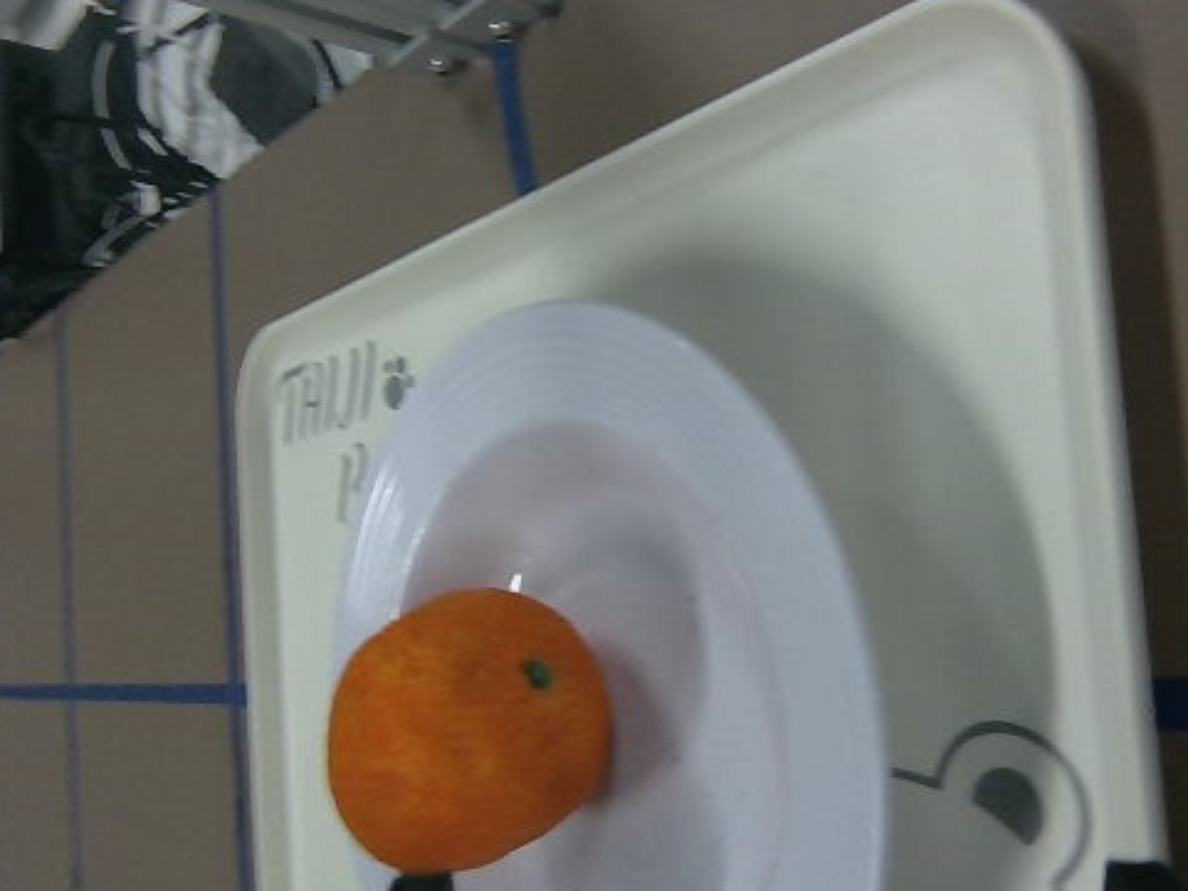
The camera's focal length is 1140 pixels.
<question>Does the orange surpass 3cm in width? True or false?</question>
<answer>true</answer>
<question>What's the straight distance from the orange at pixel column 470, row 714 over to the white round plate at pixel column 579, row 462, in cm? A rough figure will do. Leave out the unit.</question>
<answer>7</answer>
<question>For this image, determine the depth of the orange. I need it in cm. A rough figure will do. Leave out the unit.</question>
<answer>27</answer>
